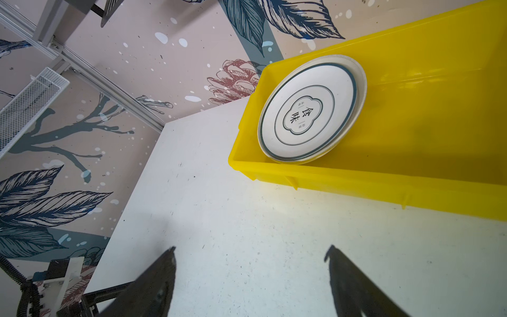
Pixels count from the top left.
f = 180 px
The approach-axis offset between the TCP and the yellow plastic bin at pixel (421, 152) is 6.7 inches.
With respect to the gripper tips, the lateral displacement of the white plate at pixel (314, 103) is 4.4 inches to the right.
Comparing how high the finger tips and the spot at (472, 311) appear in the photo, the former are higher.
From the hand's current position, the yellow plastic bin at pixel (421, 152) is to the right.
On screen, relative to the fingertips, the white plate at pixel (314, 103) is higher.
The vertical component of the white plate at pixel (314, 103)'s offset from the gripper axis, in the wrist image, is 0.9 inches up.
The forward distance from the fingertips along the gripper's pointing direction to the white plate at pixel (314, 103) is 10.1 inches.
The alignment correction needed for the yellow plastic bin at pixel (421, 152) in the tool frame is 9.8 inches to the right and 1.0 inches down.
